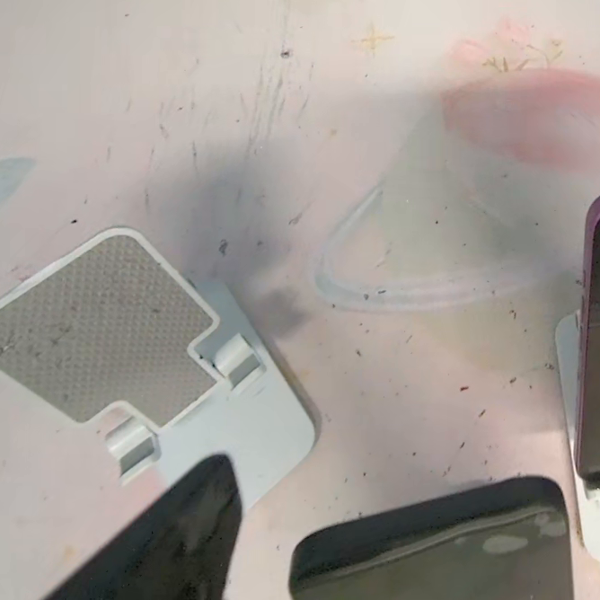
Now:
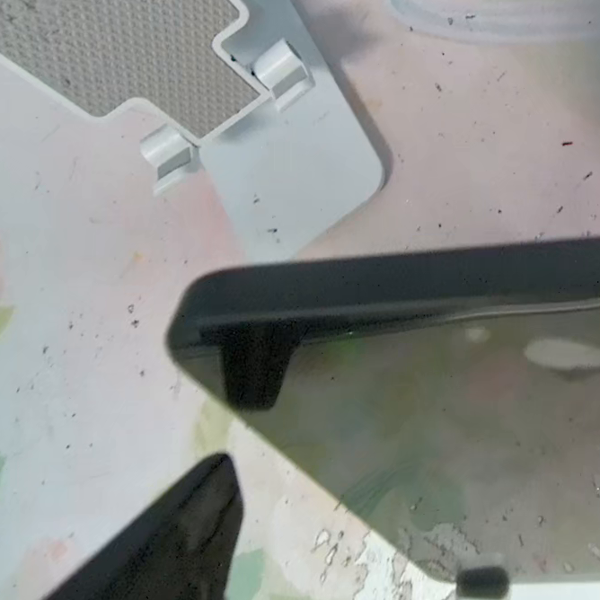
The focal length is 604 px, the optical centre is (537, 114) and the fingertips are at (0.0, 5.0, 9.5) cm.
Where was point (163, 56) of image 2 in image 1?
[147, 364]
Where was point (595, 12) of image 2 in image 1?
[478, 280]
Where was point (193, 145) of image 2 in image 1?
[154, 434]
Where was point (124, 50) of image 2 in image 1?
[118, 365]
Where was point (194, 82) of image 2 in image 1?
[167, 381]
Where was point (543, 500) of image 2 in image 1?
out of view
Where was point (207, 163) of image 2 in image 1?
[164, 449]
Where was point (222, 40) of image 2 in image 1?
[195, 344]
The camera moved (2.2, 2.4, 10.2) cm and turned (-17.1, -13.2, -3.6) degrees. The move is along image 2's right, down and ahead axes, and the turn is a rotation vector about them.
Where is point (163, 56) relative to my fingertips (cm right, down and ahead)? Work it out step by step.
Match in image 1: (147, 364)
Lens distortion: small
Corrected for the turn = (147, 364) rotated by (17.1, 13.2, 3.6) degrees = (332, 139)
Parallax in x = 332 − 163 = 169 px
Pixels from centre = 332 − 537 = -205 px
Depth = (focal length × move right − pixels from centre × move ahead) / parallax = (604 × 2.2 − (-205) × 10.2) / 169 = (1328.8 − (-2091)) / 169 = 3419.8 / 169 = 20.2 cm
Right of the camera = (x − centre x) × depth / focal length = (163 − 537) × 20.2 / 604 = -12.5 cm
Down from the camera = (y − centre y) × depth / focal length = (56 − 114) × 20.2 / 604 = -1.9 cm
Offset = (right, down, depth) − fingertips = (-12.5, -1.9, 20.2) − (0.0, 5.0, 9.5) = (-12.5, -6.9, 10.7) cm
Would closing now pinch that exact spot? no
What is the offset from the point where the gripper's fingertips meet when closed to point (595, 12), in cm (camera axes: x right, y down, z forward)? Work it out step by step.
Match in image 1: (478, 280)
Lens distortion: small, but non-square pixels can throw off triangulation
Depth by eye ≈ 26.0 cm
Right of the camera ≈ 2.5 cm
Down from the camera ≈ -4.1 cm
Offset = (right, down, depth) − fingertips = (2.5, -4.1, 26.0) − (0.0, 5.0, 9.5) = (2.5, -9.1, 16.5) cm
Would closing now pinch that exact spot? no
